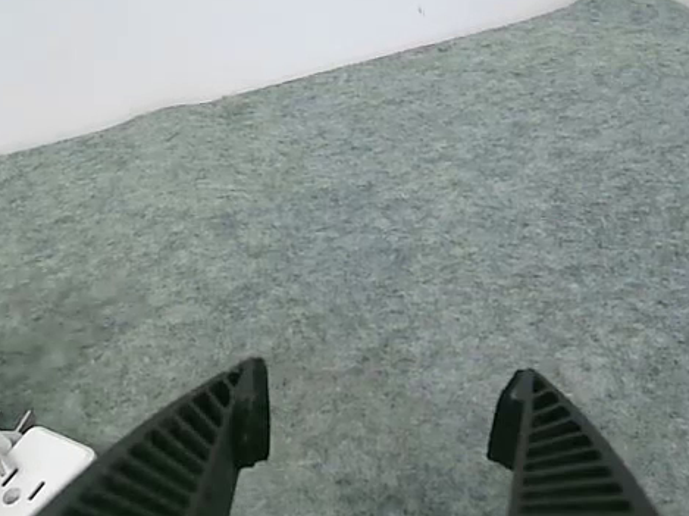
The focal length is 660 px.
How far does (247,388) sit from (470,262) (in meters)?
0.204

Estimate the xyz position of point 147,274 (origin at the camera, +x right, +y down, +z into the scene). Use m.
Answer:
(-0.094, 0.008, 0.315)

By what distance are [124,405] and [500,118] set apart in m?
0.266

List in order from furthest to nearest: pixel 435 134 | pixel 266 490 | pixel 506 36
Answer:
1. pixel 506 36
2. pixel 435 134
3. pixel 266 490

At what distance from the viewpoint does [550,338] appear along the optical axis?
10.57 inches

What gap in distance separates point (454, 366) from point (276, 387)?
0.229 ft

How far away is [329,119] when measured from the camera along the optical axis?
0.410 meters

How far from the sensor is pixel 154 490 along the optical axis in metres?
0.092

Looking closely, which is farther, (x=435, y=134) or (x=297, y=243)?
(x=435, y=134)

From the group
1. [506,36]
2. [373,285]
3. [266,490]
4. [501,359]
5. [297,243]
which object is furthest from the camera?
[506,36]

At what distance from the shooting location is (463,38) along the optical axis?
1.558 feet

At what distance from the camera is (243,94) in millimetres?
445

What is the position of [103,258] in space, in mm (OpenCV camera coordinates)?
(-120, 0, 326)

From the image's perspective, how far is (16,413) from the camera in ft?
0.841

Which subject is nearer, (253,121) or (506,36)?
(253,121)

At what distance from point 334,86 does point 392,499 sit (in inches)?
11.69

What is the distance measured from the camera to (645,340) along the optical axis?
26.5 cm

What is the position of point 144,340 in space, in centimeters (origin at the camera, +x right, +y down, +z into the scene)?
(-8.6, 3.5, 28.2)

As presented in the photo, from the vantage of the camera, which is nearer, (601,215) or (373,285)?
(373,285)

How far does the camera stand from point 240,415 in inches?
4.46

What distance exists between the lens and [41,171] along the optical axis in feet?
1.289

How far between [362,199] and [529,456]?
254 millimetres

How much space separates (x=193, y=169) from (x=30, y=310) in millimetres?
122
